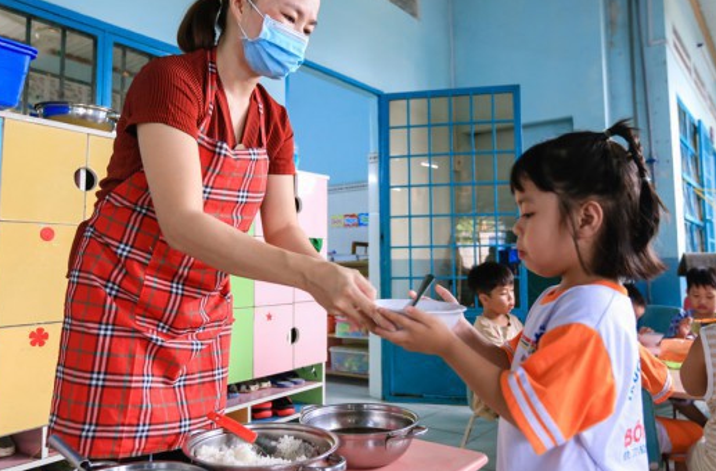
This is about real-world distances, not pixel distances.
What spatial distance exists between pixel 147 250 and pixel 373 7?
4.30 meters

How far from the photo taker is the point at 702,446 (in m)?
1.92

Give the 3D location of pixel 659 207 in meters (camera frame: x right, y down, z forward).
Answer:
(0.60, -0.06, 1.13)

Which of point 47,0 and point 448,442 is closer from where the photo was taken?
point 47,0

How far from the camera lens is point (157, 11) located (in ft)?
10.4

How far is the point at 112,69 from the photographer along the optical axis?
3050mm

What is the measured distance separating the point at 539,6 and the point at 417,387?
3.76 meters

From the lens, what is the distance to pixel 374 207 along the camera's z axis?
5.23 m

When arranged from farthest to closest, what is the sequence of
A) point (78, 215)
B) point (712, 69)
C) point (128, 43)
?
point (712, 69) > point (128, 43) > point (78, 215)

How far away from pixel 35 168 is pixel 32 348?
2.29 ft

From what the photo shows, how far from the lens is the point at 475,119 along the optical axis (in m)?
5.16

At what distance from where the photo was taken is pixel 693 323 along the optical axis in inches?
130

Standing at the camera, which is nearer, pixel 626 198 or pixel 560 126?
pixel 626 198

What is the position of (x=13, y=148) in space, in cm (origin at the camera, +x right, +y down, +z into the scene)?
(-131, -33, 225)

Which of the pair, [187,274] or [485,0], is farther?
[485,0]

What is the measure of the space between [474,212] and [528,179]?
4.10 metres

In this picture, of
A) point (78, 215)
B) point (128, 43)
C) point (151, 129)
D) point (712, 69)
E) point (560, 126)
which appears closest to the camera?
point (151, 129)

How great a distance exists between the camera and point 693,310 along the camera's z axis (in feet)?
12.1

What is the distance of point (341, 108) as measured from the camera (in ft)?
23.8

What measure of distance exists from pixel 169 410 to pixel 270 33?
0.78 meters

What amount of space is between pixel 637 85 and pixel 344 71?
288 centimetres

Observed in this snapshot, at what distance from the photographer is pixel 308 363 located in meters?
3.67

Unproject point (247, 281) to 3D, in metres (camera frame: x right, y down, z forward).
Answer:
(-0.62, 0.26, 3.27)
